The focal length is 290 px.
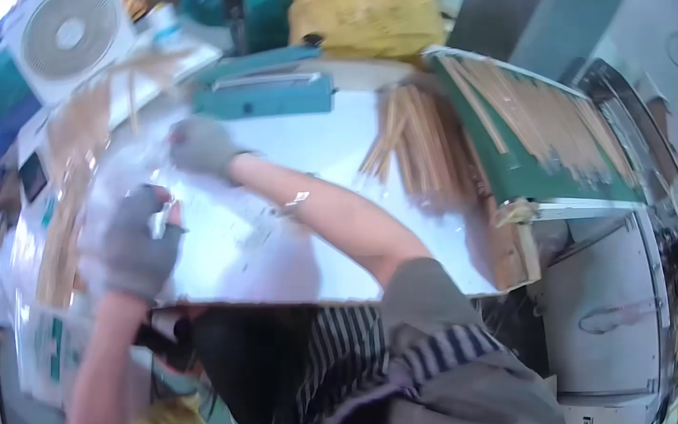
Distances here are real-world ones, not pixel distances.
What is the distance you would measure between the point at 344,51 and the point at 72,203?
0.636 metres

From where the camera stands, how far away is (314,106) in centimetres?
59.6

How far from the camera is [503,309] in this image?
877 millimetres

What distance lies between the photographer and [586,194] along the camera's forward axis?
0.431 meters

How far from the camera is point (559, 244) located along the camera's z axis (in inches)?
26.72

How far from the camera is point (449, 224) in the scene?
522 mm

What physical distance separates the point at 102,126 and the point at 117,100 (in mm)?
77

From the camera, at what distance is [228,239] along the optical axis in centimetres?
47.5

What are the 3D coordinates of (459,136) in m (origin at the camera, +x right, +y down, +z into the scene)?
(0.271, -0.173, 0.598)

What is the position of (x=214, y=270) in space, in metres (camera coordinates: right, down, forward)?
(-0.206, 0.096, 0.445)

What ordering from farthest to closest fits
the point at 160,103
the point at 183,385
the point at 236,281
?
the point at 183,385 > the point at 160,103 > the point at 236,281

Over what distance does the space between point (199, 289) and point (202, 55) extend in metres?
0.500

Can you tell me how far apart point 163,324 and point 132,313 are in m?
0.500

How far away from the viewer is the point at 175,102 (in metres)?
0.516

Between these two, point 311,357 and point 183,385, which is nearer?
point 311,357

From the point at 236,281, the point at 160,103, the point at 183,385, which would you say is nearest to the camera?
the point at 236,281

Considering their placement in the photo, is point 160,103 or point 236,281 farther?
point 160,103

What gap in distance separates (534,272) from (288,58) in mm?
590

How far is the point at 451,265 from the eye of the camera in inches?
20.21

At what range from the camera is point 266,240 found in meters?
0.481

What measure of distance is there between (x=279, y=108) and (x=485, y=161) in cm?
42.4

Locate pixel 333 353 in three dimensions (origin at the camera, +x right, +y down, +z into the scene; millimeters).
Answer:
(-5, 237, 449)
